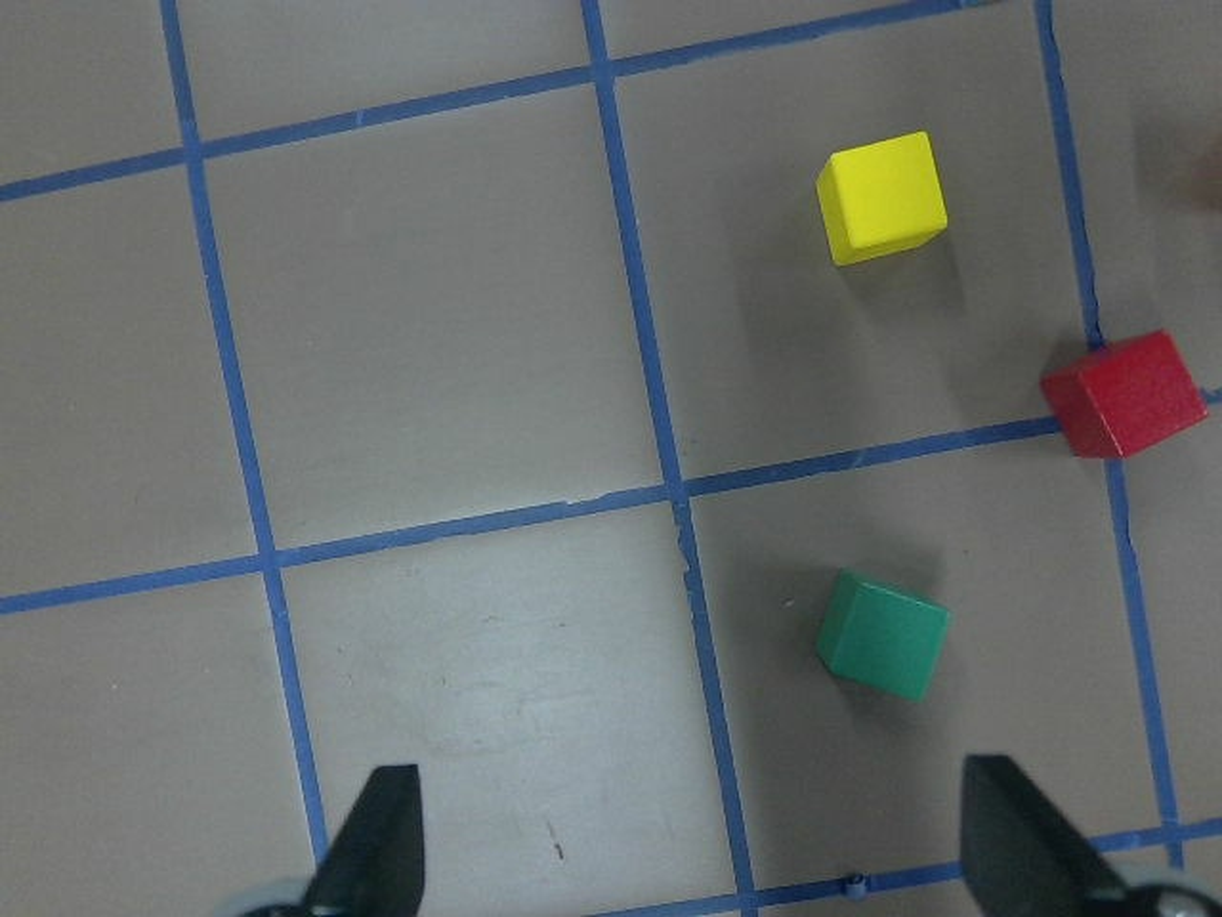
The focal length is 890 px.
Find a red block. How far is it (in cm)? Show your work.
Location: (1127, 396)
Edge pixels: (1100, 349), (1148, 445)
Size in pixels = sqrt((1148 - 1100)^2 + (445 - 349)^2) = 107 px
Physical size: about 5.3 cm
Depth = focal length * physical size / size in pixels = 890 * 5.3 / 107 = 44.1 cm
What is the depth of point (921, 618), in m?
0.442
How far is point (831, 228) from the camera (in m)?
0.470
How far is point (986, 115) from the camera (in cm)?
48.2
